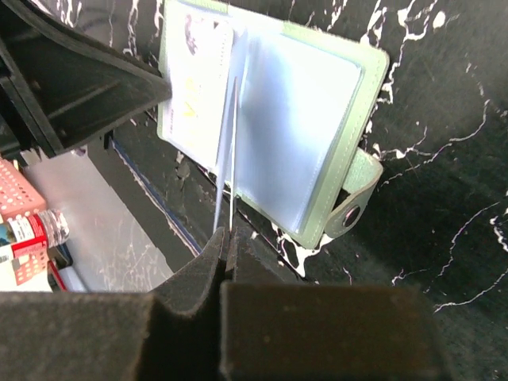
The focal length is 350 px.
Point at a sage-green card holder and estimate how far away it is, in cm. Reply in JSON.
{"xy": [307, 75], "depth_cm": 15.3}
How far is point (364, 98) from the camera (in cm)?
14.4
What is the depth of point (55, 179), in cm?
57.7
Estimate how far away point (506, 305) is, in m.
0.13
